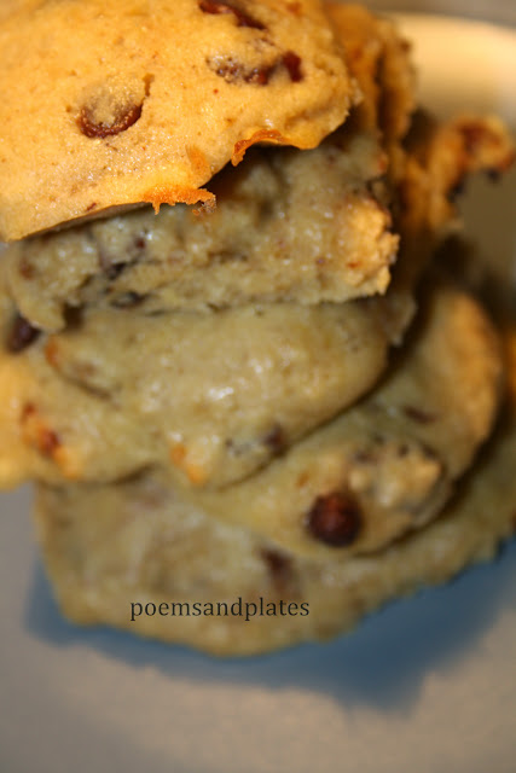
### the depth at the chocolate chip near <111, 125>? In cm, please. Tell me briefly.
The chocolate chip near <111, 125> has a depth from the camera of 19.1 cm.

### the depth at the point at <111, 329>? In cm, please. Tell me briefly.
The point at <111, 329> has a depth from the camera of 22.6 cm.

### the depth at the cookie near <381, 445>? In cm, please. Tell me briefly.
The cookie near <381, 445> has a depth from the camera of 22.7 cm.

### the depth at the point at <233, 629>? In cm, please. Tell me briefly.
The point at <233, 629> has a depth from the camera of 24.1 cm.

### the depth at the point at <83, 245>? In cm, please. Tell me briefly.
The point at <83, 245> has a depth from the camera of 20.9 cm.

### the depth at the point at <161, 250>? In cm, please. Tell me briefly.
The point at <161, 250> has a depth from the camera of 20.8 cm.

